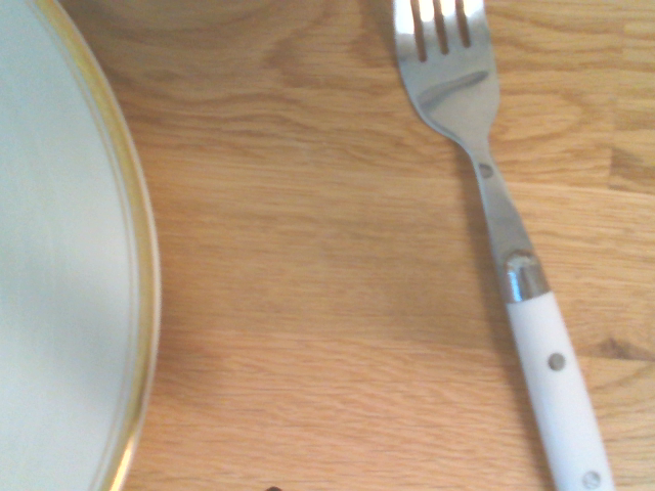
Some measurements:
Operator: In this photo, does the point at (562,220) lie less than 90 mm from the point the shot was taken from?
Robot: no
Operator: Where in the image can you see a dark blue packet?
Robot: I don't see a dark blue packet.
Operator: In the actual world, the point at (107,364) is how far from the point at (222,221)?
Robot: 49 mm
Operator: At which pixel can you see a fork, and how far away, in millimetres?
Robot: (500,235), 177 mm
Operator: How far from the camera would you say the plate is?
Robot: 151 mm
